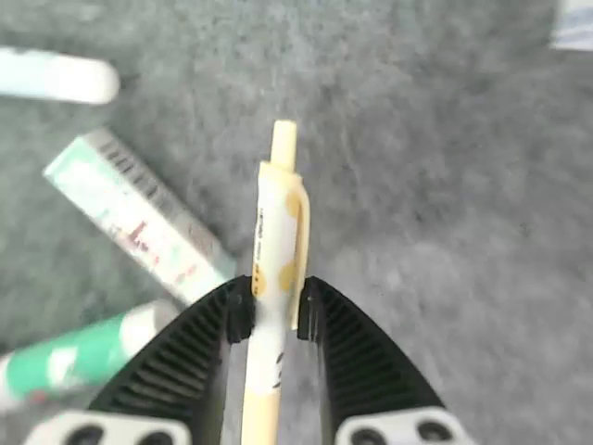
The spot at pixel (558, 308) and the spot at pixel (127, 151) differ in depth, and the closer of them is the spot at pixel (127, 151).
The real-world distance between the spot at pixel (22, 343) and the spot at pixel (127, 151) is approximately 9.5 centimetres.
Taking depth into account, the spot at pixel (574, 172) and the spot at pixel (55, 409) are 21.9 centimetres apart.
The camera's distance to the spot at pixel (55, 409) comes out to 17.8 centimetres.
The spot at pixel (22, 343) is at a depth of 16.2 centimetres.
Measured from the camera, the spot at pixel (492, 321) is 15.8 centimetres away.
